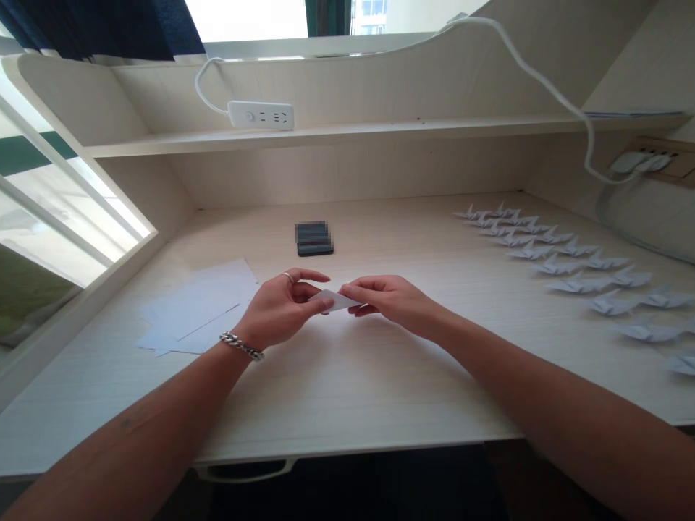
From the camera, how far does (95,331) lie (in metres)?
0.28

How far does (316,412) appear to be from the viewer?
0.23m

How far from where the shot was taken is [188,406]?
0.17m

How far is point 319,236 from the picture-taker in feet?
1.60

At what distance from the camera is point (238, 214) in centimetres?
61.5

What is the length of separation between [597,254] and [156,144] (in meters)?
0.81

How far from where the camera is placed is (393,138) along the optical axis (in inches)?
22.83

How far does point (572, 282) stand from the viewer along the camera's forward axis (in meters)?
0.39

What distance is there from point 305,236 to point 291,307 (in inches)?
11.37

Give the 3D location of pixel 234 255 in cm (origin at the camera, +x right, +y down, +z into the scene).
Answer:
(-23.1, -1.3, 44.6)

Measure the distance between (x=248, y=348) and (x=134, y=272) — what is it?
363 mm

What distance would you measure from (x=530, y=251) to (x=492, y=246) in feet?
0.19

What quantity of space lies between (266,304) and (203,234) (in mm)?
413

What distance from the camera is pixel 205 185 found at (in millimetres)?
590

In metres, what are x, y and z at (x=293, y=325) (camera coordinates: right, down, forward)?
(-0.054, 0.087, 0.222)

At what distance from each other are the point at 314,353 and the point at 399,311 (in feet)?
0.45

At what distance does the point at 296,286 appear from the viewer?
27.3cm

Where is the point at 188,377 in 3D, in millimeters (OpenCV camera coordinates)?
(-135, 132, 180)
